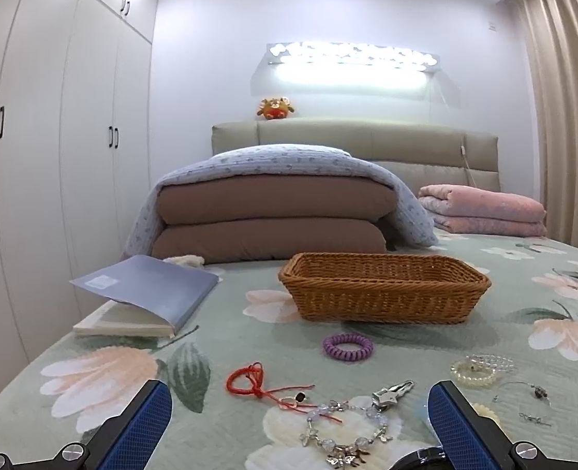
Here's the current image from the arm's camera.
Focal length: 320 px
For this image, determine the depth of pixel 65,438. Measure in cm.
18.0 cm.

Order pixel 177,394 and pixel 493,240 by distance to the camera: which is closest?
Pixel 177,394.

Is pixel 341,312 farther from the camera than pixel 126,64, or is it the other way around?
Pixel 126,64.

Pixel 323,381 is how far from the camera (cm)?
27.9 cm.

